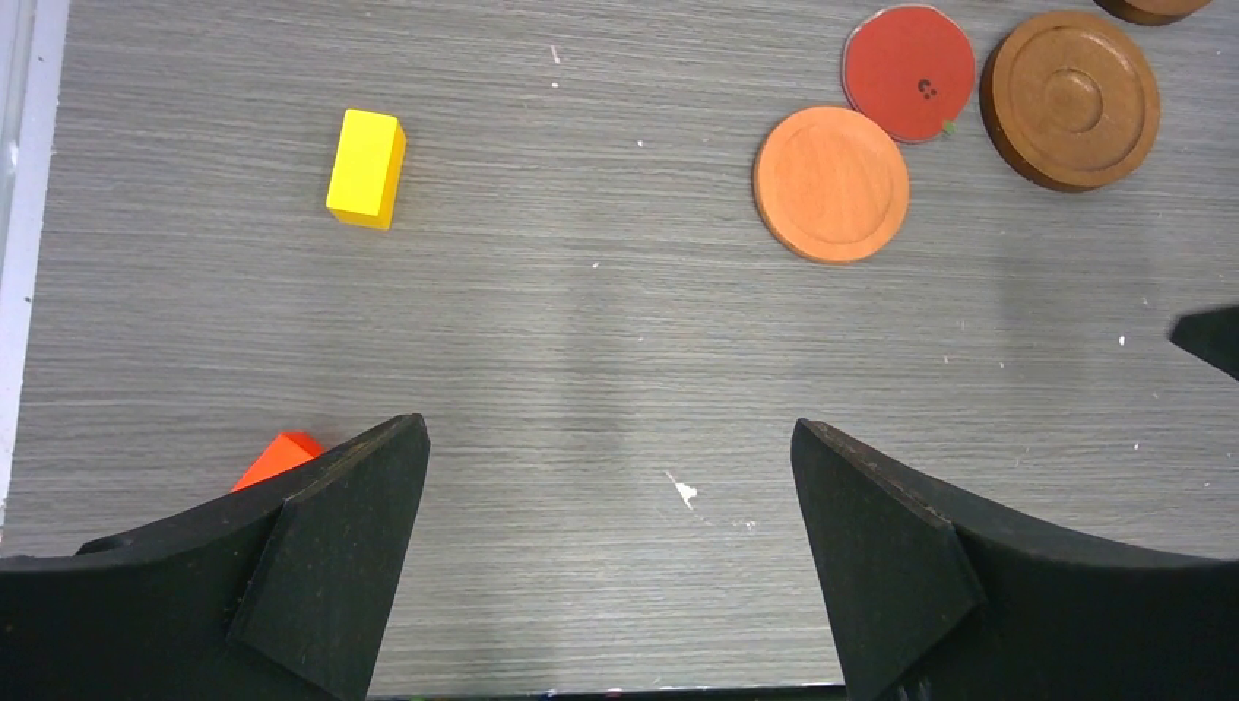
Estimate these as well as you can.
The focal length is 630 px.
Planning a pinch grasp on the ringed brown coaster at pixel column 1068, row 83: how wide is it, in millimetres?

I'd estimate 109 millimetres.

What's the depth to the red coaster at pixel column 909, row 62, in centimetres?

The depth is 36.8 centimetres.

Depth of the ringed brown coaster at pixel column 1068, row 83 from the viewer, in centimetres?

37.5 centimetres from the camera.

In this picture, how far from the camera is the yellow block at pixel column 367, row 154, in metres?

Approximately 0.301 metres.

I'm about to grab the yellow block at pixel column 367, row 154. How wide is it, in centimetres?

I'd say 2.9 centimetres.

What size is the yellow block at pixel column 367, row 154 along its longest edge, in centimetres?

Somewhere around 5.4 centimetres.

